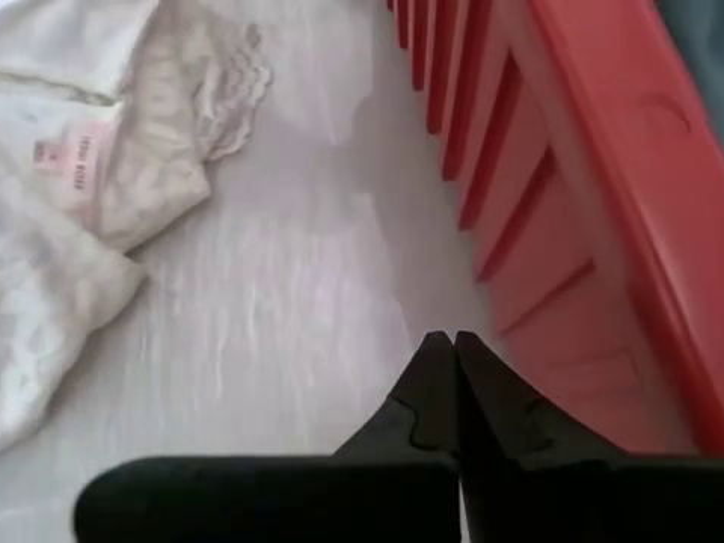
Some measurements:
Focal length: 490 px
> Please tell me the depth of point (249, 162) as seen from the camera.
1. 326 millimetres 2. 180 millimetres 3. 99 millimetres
1. 326 millimetres
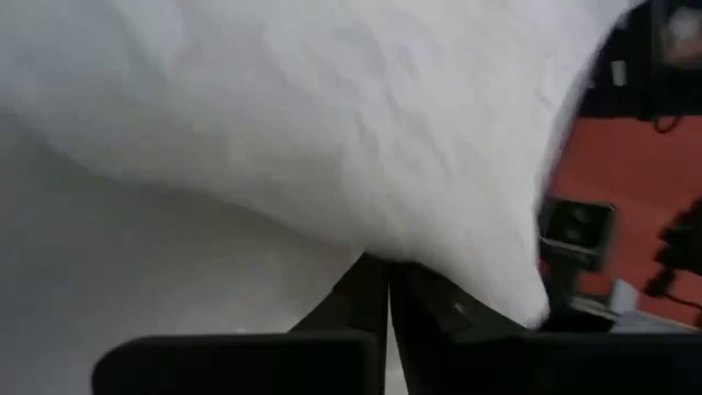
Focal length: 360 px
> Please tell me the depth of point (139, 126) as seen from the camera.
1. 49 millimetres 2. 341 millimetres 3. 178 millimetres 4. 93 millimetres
4. 93 millimetres
